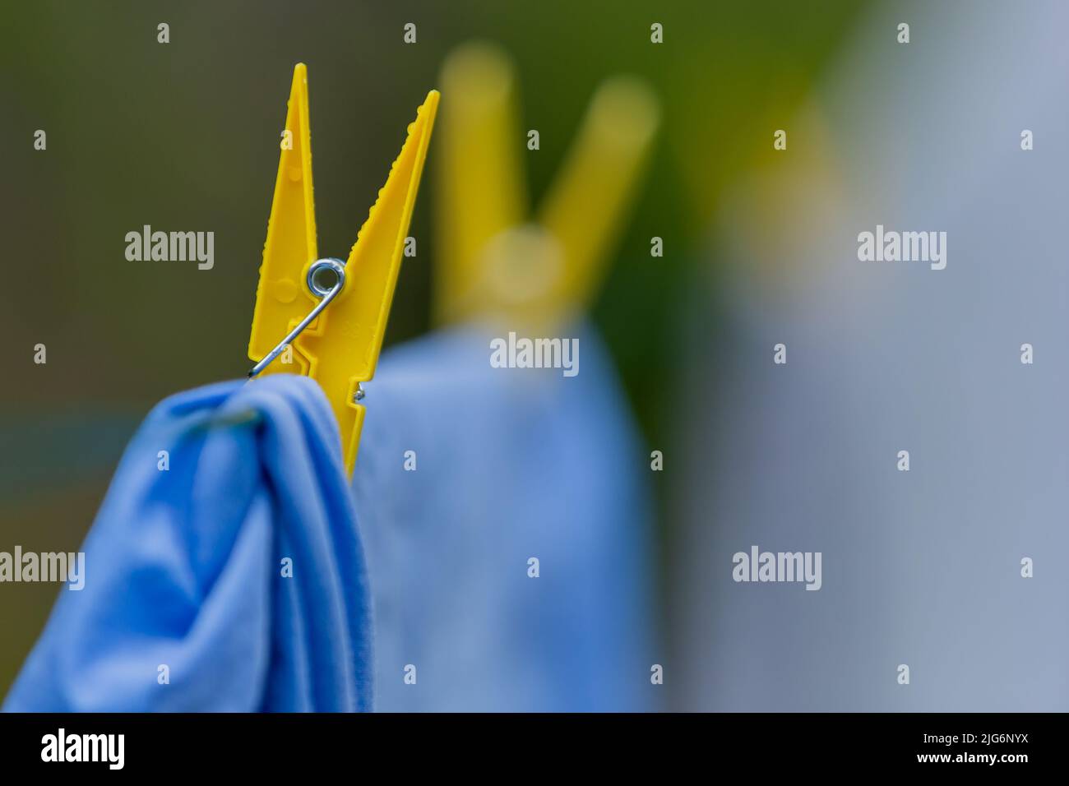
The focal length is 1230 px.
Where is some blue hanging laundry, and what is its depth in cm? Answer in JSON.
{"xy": [501, 516], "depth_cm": 29.1}
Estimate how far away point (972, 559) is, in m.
0.373
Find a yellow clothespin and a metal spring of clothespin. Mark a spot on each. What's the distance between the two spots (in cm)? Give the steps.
Yellow clothespin: pixel (332, 288), depth ≈ 21.4 cm
Metal spring of clothespin: pixel (316, 290), depth ≈ 21.2 cm
Gap in the image plane ≈ 0.3 cm
Depth gap = 21.4 - 21.2 = 0.2 cm
Straight-line distance = √(gap in the image plane² + depth gap²) = √(0.3² + 0.2²) = 0.4 cm
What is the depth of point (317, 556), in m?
0.185
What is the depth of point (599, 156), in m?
0.356
